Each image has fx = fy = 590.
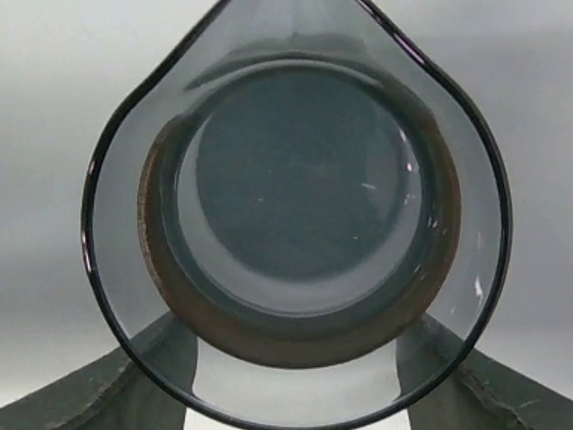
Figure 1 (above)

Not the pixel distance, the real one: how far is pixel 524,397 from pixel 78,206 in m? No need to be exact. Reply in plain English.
The segment joining pixel 524,397 and pixel 78,206 has a length of 0.18 m.
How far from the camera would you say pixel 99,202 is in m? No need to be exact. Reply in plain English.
From the lens, pixel 99,202 is about 0.10 m away.
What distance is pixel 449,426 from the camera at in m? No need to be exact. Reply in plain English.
The distance between the camera and pixel 449,426 comes out to 0.10 m.
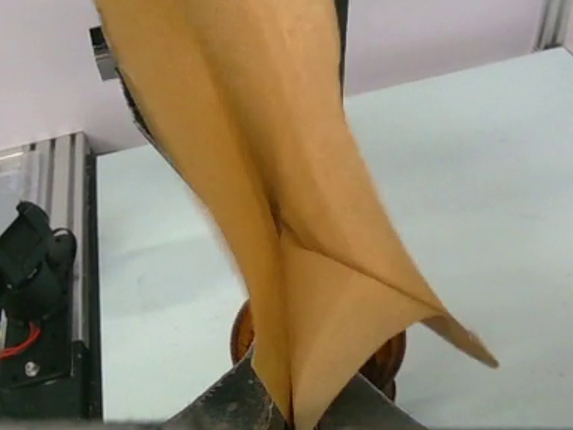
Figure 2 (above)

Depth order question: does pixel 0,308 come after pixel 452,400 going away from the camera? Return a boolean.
true
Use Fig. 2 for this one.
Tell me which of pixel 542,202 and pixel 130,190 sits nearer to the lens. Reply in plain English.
From the camera's viewpoint, the closer of pixel 542,202 and pixel 130,190 is pixel 542,202.
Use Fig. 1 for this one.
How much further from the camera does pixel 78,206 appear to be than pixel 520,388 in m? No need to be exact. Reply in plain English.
The additional distance from the camera to pixel 78,206, beyond pixel 520,388, is 0.14 m.
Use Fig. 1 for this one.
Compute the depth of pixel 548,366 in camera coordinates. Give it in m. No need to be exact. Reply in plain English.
From the look of it, pixel 548,366 is 0.23 m from the camera.
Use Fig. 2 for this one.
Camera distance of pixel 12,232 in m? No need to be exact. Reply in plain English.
Relative to the camera, pixel 12,232 sits at a depth of 0.55 m.
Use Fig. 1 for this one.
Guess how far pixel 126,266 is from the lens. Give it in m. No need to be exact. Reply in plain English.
From the lens, pixel 126,266 is about 0.10 m away.
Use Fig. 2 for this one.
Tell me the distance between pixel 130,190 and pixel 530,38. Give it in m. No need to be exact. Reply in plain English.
The distance separating pixel 130,190 and pixel 530,38 is roughly 0.64 m.
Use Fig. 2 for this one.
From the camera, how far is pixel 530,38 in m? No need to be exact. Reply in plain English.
The distance between the camera and pixel 530,38 comes out to 0.90 m.
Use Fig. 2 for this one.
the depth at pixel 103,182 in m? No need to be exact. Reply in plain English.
The z-distance from the camera to pixel 103,182 is 0.79 m.
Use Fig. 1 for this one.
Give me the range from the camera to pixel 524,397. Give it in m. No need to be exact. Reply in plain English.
From the look of it, pixel 524,397 is 0.09 m from the camera.
